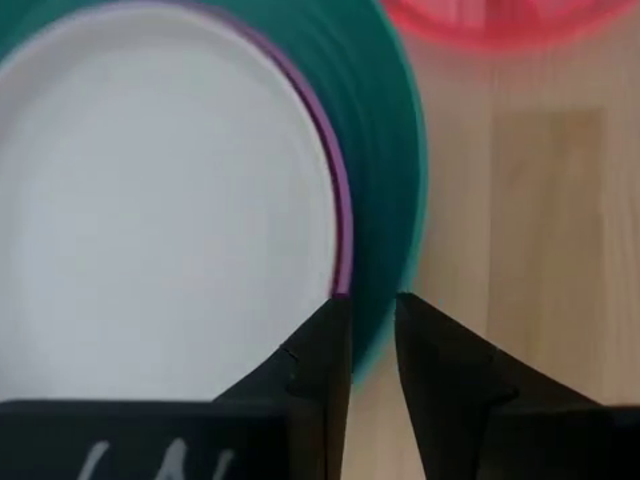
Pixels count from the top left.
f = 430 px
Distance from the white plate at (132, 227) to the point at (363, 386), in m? approx 0.13 metres
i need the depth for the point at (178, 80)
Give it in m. Somewhere near 0.18 metres.
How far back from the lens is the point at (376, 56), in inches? 7 inches.
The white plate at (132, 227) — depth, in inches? Its depth is about 8 inches.
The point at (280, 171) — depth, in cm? The depth is 17 centimetres.
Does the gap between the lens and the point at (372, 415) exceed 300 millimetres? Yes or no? no
